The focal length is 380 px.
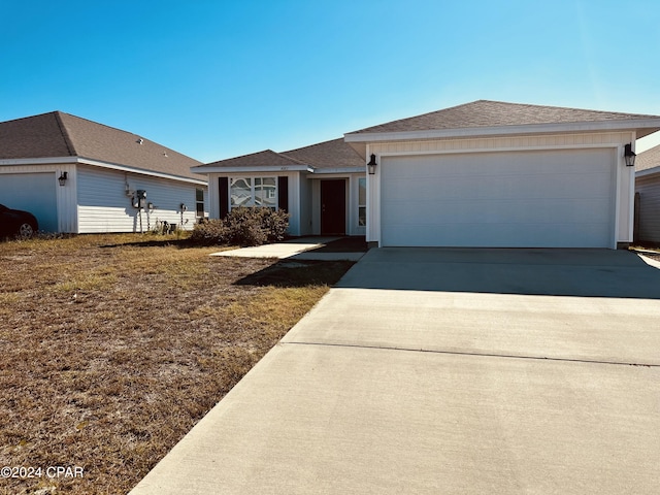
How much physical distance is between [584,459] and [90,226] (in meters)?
15.9

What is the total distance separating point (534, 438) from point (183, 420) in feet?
6.64

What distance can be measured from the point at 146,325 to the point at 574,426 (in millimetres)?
3764

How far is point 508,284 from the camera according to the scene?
5.76m

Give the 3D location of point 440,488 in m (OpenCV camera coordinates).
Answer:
(0.50, 1.09, 1.73)

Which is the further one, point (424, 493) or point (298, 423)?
point (298, 423)

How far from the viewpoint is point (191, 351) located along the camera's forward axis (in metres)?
3.32

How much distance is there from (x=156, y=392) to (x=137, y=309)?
7.16ft

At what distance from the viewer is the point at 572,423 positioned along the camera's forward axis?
2.24 meters

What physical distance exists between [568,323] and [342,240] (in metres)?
9.10

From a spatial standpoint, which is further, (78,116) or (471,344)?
(78,116)

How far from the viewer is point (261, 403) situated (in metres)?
2.49

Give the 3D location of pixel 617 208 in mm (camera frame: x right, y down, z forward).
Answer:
(6307, -849, 8398)

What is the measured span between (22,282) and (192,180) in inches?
553

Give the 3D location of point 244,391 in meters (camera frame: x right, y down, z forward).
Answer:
(-0.59, 1.00, 2.66)

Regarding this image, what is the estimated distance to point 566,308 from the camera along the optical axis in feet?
14.9

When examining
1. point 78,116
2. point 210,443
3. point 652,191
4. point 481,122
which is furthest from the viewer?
point 78,116

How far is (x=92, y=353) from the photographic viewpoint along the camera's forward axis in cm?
324

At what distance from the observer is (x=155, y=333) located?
3740mm

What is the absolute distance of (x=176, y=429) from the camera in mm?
2223

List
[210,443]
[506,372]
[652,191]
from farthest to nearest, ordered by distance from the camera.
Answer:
[652,191] > [506,372] > [210,443]

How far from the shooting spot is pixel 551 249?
877cm

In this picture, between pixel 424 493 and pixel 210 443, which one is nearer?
pixel 424 493
